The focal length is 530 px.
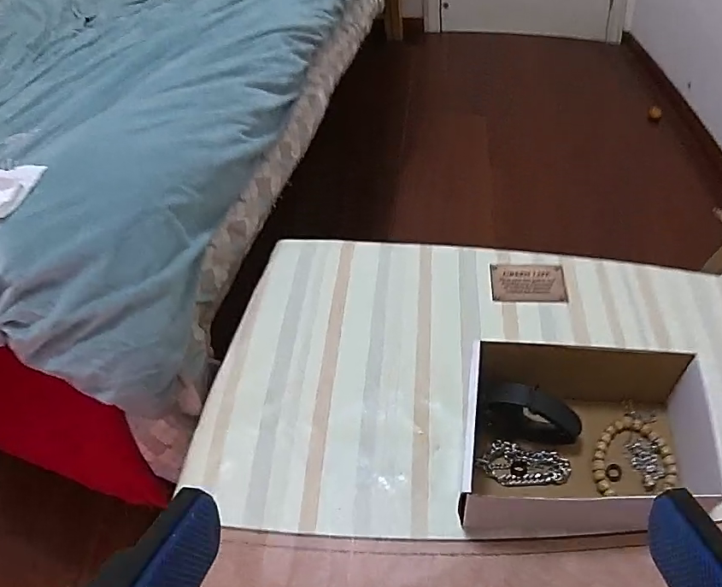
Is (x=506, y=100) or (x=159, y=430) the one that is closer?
(x=159, y=430)

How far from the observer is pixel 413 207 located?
1.328m

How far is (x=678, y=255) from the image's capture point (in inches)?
44.34

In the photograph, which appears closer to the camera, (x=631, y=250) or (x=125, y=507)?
(x=125, y=507)

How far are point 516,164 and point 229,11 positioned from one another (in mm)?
916

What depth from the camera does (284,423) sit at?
0.424 m

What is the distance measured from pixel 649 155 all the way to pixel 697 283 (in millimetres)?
1174

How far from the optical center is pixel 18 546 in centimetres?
79.5

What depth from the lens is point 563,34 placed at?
7.018ft

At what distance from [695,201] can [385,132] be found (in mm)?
958

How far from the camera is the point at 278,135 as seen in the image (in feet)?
2.310

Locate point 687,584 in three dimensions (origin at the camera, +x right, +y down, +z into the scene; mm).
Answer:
(61, 56, 75)

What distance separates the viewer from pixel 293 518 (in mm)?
366

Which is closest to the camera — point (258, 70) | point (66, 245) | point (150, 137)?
point (66, 245)

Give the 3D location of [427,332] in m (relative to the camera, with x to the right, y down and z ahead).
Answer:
(0.060, 0.035, 0.472)

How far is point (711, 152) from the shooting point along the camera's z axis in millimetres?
1360

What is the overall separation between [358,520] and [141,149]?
0.410m

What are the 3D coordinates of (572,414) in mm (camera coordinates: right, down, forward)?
(156, 89, 360)

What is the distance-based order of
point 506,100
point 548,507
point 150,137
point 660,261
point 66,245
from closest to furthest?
point 548,507 < point 66,245 < point 150,137 < point 660,261 < point 506,100

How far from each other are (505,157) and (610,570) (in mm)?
1318

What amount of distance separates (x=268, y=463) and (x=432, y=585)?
16.1 cm

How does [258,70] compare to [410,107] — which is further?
[410,107]

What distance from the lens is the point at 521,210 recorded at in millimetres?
1283
